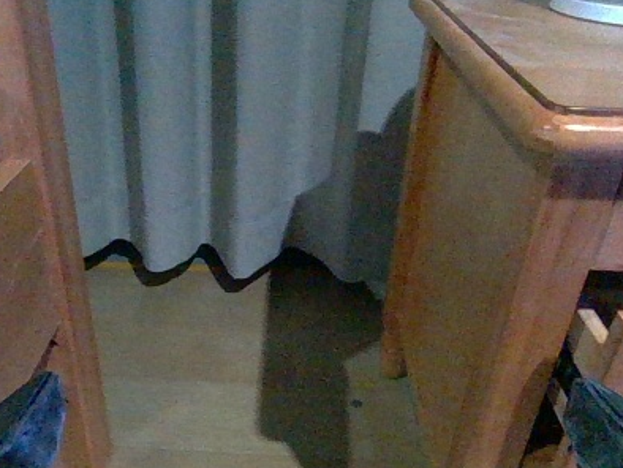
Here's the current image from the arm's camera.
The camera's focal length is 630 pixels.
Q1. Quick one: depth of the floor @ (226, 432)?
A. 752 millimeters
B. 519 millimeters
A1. A

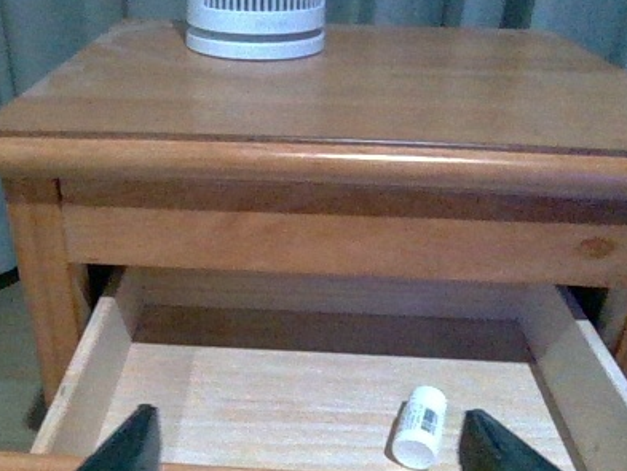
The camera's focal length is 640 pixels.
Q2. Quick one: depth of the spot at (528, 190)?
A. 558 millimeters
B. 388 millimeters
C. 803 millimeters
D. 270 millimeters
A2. B

